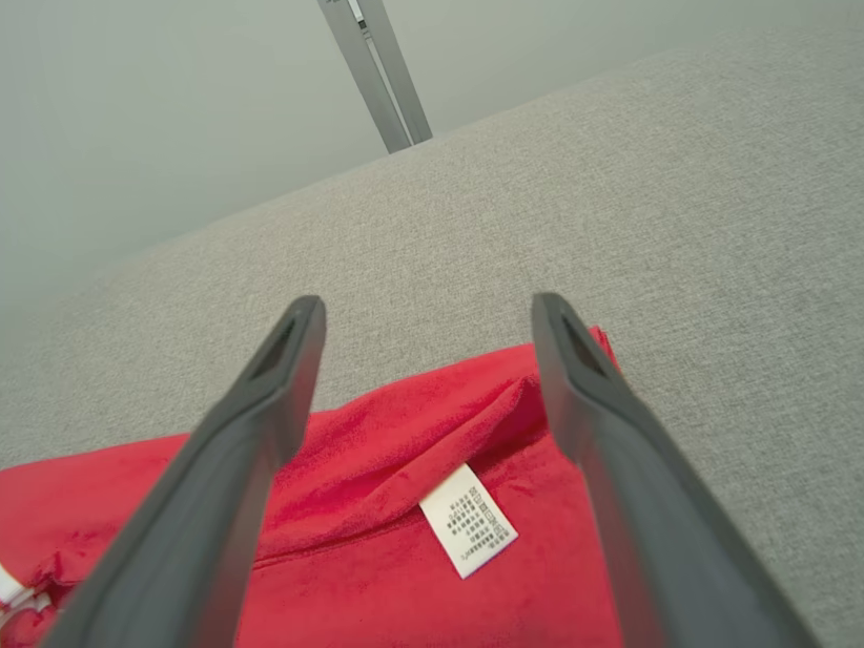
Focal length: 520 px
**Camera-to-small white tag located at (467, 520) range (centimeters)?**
19.2 cm

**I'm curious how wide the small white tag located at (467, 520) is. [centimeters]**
2.6 cm

